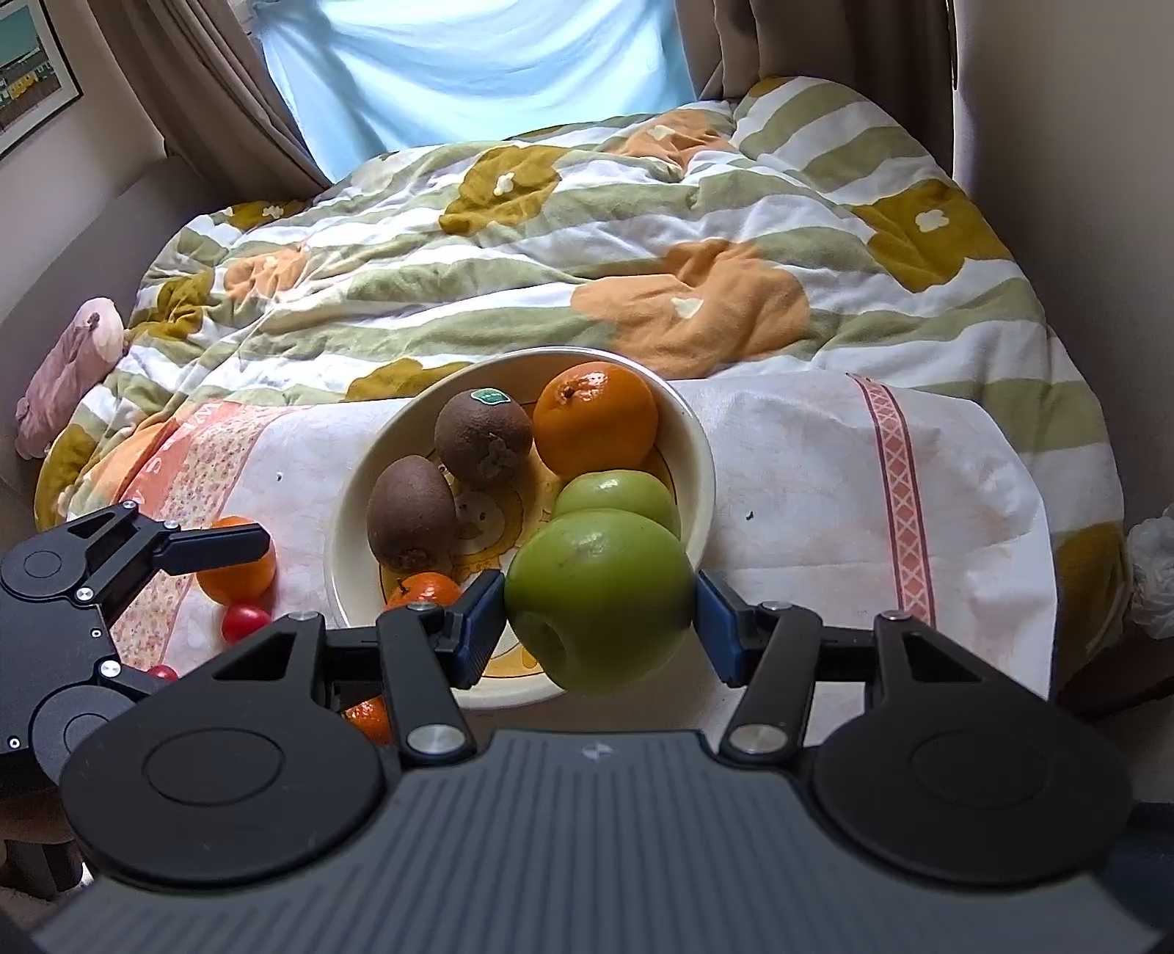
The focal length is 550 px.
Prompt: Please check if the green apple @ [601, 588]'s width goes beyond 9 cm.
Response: no

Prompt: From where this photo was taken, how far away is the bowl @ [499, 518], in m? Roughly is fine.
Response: Around 0.28 m.

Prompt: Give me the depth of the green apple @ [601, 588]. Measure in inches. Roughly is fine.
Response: About 5 in.

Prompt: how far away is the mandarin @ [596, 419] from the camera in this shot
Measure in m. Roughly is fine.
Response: 0.24 m, roughly.

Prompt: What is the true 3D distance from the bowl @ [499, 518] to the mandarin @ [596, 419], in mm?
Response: Somewhere around 77 mm.

